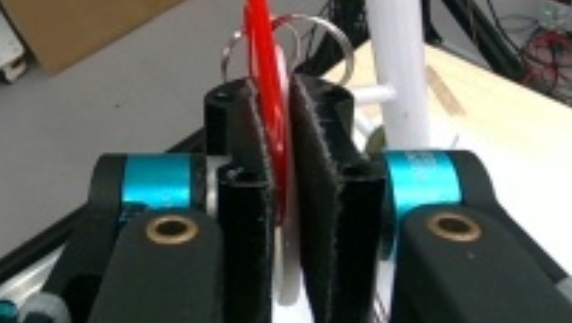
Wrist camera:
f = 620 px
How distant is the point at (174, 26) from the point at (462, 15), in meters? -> 0.825 meters
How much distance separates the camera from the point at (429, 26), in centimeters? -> 146.5 centimeters
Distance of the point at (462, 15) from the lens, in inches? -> 51.9 inches
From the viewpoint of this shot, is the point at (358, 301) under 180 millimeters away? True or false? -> True
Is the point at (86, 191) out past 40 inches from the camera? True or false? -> True
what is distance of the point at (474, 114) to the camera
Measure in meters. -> 0.518 meters
